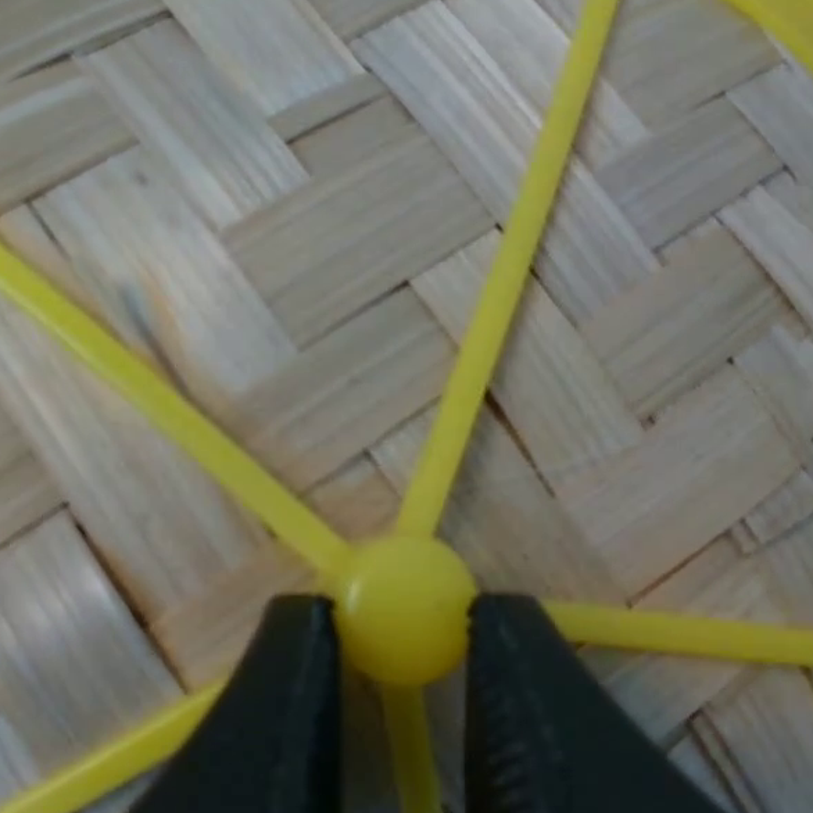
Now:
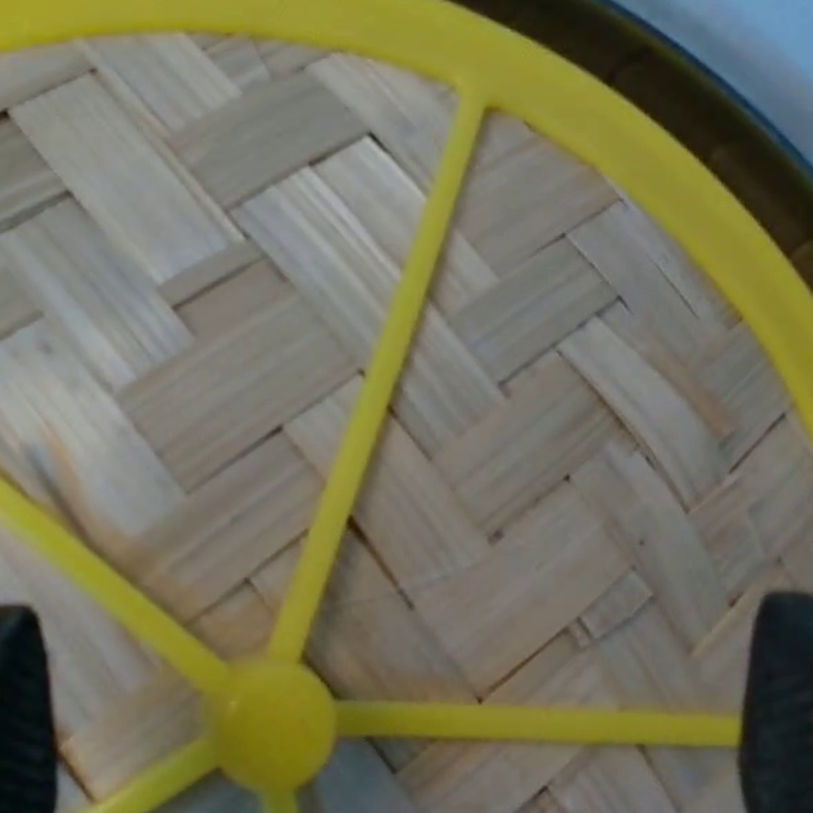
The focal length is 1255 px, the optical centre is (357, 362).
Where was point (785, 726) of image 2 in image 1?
on the gripper
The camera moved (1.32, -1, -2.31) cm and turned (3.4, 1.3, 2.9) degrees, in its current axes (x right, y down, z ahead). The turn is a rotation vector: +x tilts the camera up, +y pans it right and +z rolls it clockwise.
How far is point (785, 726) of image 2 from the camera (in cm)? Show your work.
Same point in image 1: it moves with the camera, so can't triangulate
Estimated depth ≈ 10.8 cm
